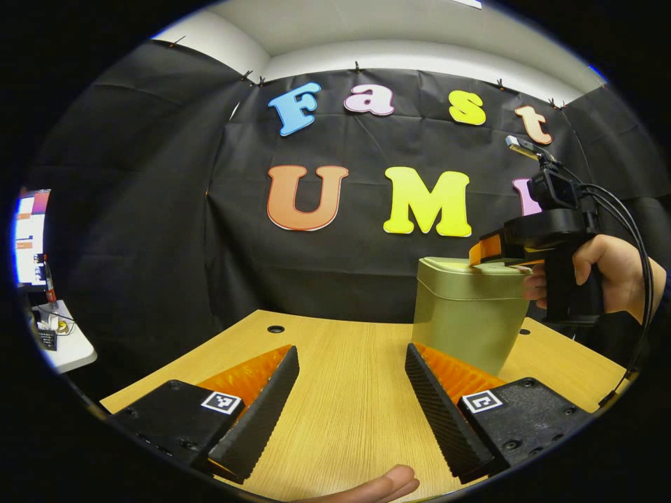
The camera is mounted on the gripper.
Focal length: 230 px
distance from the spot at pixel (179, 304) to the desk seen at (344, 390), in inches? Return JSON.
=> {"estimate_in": 26.7}
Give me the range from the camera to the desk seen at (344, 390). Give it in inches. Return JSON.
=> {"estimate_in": 13.2}
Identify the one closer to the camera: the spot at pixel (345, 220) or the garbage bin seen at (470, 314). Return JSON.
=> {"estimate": "garbage bin seen at (470, 314)"}
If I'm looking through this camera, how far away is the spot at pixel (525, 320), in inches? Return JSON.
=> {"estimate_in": 22.9}
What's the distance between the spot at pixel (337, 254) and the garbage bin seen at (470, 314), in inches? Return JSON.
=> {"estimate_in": 21.6}
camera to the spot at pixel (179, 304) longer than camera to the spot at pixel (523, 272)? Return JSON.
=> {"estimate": true}
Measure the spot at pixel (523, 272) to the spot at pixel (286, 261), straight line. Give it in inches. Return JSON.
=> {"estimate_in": 27.9}
